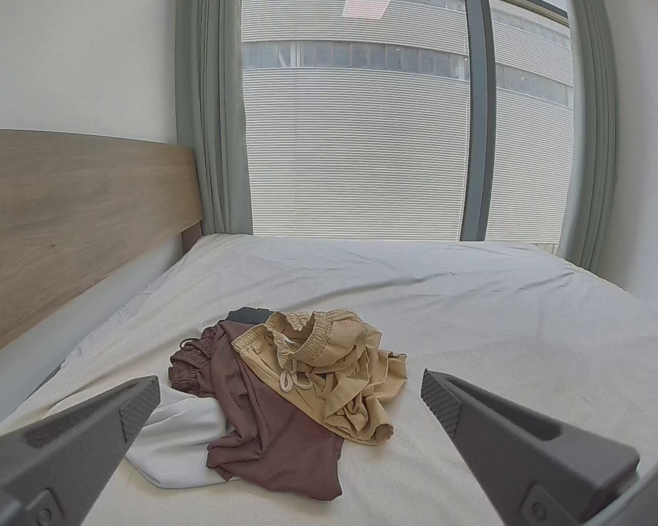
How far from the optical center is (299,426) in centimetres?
39.5

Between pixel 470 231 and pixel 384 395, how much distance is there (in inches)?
58.79

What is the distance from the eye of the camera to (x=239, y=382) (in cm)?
41.3

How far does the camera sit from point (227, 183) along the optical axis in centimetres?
132.4

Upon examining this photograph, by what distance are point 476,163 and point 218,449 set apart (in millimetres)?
1805

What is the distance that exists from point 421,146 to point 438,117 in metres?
0.210

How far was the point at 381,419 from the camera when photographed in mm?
395

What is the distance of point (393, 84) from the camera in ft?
4.604

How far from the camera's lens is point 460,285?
97.3cm

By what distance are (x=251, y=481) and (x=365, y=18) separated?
193.8 centimetres

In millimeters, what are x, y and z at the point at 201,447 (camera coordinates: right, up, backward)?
(-161, -256, -319)

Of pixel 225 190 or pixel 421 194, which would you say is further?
pixel 421 194

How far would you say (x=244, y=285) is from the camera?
2.877 ft

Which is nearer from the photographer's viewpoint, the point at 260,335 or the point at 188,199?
the point at 260,335

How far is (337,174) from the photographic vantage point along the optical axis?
1522 millimetres

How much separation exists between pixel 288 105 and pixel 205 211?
737 mm

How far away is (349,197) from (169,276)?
1.051m

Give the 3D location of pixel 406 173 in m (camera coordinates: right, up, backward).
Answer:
(0.461, 0.511, -1.573)

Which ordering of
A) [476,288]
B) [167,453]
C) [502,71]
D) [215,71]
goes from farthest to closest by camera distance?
[502,71] → [215,71] → [476,288] → [167,453]

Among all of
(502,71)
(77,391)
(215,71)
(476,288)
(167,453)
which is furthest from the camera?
(502,71)

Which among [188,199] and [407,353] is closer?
[407,353]

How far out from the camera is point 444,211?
1.680m

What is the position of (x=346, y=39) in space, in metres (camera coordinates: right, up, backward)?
(0.142, 1.229, -1.289)
